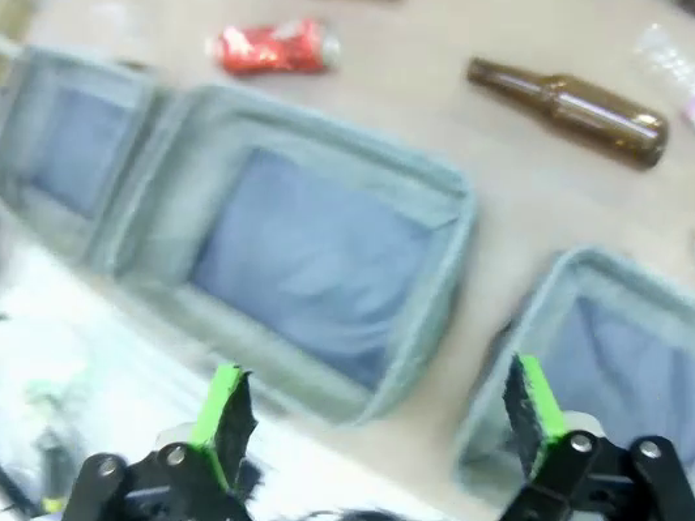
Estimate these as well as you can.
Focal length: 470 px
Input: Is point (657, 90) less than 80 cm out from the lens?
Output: yep
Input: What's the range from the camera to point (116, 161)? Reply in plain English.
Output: The distance between the camera and point (116, 161) comes out to 45.9 cm.
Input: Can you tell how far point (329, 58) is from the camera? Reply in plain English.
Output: From the viewpoint of this photo, point (329, 58) is 46.4 cm away.
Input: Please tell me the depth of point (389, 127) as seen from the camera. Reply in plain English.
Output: Point (389, 127) sits 45.5 cm from the camera.
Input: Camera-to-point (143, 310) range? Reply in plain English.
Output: The estimated depth of point (143, 310) from the camera is 39.2 cm.
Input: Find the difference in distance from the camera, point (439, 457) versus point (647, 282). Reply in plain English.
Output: The distance from the camera to point (439, 457) exceeds that to point (647, 282) by 9.4 cm.
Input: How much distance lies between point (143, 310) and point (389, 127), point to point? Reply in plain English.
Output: Between point (143, 310) and point (389, 127), the distance is 28.9 cm.
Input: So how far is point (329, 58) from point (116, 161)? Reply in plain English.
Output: A straight line from point (329, 58) to point (116, 161) would be 24.9 cm long.
